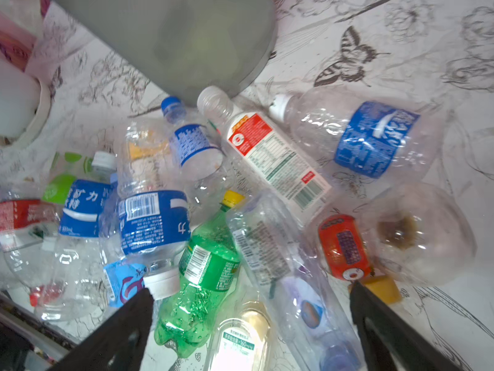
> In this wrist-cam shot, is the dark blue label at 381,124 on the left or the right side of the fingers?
right
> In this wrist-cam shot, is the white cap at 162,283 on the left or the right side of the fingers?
left
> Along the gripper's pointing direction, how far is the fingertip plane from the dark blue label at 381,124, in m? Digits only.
0.122
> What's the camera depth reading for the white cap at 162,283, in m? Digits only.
0.188
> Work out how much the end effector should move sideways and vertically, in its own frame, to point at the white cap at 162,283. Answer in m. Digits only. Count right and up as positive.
-0.081, -0.073
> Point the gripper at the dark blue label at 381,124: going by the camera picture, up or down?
up
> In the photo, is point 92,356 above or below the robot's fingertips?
below
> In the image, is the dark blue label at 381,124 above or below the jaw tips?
above
